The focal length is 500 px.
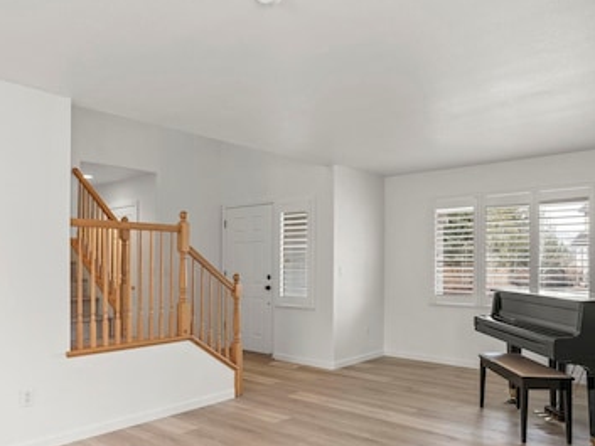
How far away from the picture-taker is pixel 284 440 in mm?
3508

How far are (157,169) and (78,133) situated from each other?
1114 mm

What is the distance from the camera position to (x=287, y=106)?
3.95 meters

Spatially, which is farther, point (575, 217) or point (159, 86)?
point (575, 217)

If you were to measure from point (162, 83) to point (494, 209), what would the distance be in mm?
4235

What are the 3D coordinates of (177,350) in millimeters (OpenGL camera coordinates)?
(-1040, -1112, -4201)

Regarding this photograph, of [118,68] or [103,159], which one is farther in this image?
[103,159]

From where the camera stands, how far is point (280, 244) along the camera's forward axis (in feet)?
21.7

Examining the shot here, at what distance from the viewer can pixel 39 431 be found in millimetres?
3210

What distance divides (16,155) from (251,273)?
399 cm

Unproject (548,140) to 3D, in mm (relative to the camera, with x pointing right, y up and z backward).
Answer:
(2369, 760, -5080)

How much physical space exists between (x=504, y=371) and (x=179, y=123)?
10.8ft

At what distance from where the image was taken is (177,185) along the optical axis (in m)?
6.81

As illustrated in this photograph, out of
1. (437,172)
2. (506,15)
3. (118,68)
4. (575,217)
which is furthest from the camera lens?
(437,172)

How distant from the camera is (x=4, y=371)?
3073 mm

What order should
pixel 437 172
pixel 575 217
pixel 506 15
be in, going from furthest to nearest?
pixel 437 172
pixel 575 217
pixel 506 15

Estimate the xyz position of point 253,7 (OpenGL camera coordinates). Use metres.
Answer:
(-0.21, 0.99, -2.43)

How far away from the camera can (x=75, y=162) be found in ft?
18.4

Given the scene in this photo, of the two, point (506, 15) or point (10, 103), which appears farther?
point (10, 103)

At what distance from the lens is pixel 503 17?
2.60 metres

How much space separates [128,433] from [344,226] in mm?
3578

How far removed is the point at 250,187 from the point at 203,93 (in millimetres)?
3441

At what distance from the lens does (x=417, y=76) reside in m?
3.36
